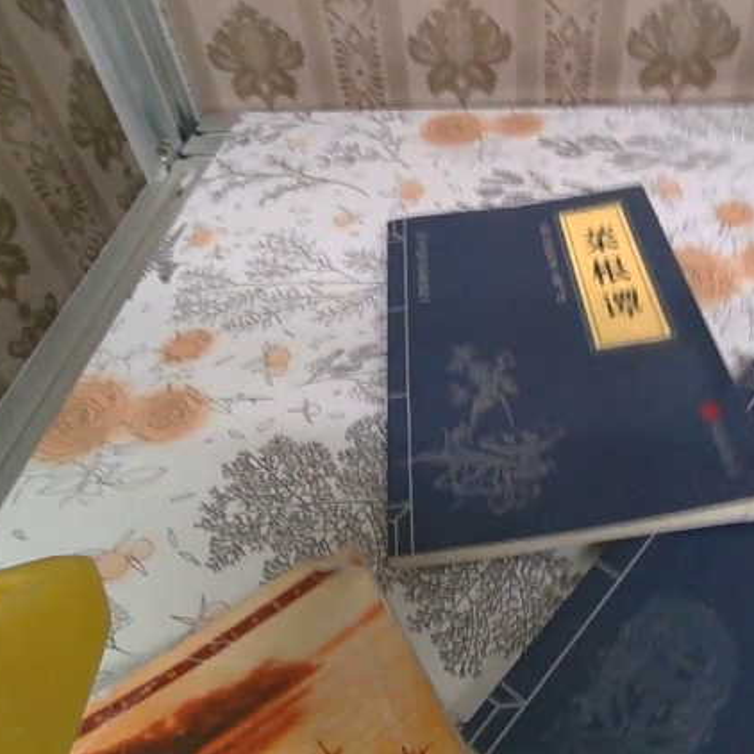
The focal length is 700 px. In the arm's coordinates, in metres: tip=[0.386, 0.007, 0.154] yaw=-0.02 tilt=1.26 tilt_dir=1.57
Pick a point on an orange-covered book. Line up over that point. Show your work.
Orange-covered book: at (279, 669)
Spot straight below the gripper: below the picture
Offset right in the picture ≈ -0.055 m
Offset up in the picture ≈ 0.029 m
Picture right, in the arm's axes = (cos(yaw), sin(yaw)) = (cos(-0.02), sin(-0.02)) = (1.000, -0.020)
Picture up, in the arm's axes = (-sin(yaw), cos(yaw)) = (0.020, 1.000)
Move = offset right · picture right + offset up · picture up = -0.055 · (1.000, -0.020) + 0.029 · (0.020, 1.000) = (-0.054, 0.030) m
Target = tip + move = (0.386, 0.007) + (-0.054, 0.030) = (0.332, 0.037) m
Length of the move = √((-0.054)² + 0.030²) = 0.062 m
Lined up before the move (within 0.02 m)? 0.062 ≥ 0.02, so no
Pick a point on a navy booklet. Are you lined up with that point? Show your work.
Navy booklet: at (556, 370)
Spot straight below the gripper: below the picture
Offset right in the picture ≈ 0.036 m
Offset up in the picture ≈ 0.143 m
Picture right, in the arm's axes = (cos(yaw), sin(yaw)) = (cos(-0.02), sin(-0.02)) = (1.000, -0.020)
Picture up, in the arm's axes = (-sin(yaw), cos(yaw)) = (0.020, 1.000)
Move = offset right · picture right + offset up · picture up = 0.036 · (1.000, -0.020) + 0.143 · (0.020, 1.000) = (0.039, 0.142) m
Target = tip + move = (0.386, 0.007) + (0.039, 0.142) = (0.425, 0.149) m
Length of the move = √(0.039² + 0.142²) = 0.147 m
Lined up (within 0.02 m)? 0.147 ≥ 0.02, so no
